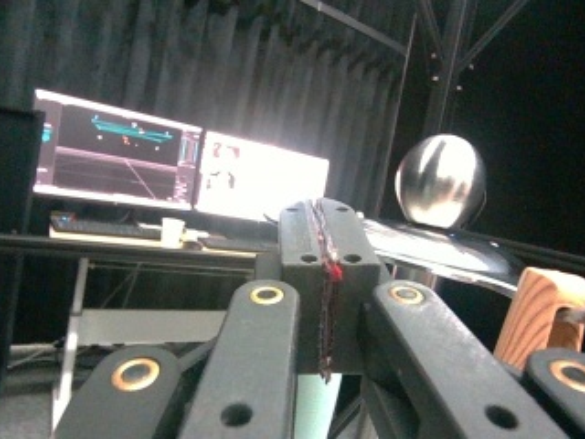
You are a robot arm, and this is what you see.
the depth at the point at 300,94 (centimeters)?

About 223.7 cm.

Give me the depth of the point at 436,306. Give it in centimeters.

7.1 cm from the camera.

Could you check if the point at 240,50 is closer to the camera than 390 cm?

yes

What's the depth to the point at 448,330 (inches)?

About 2.6 in from the camera.

